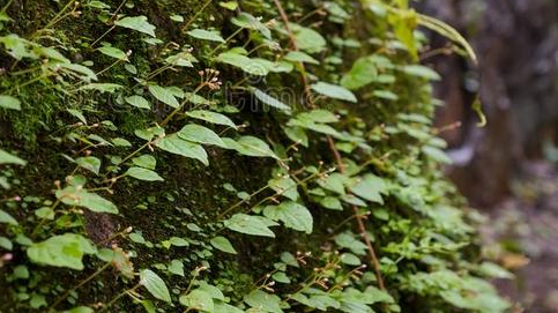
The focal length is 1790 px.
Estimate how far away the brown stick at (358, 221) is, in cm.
87.8
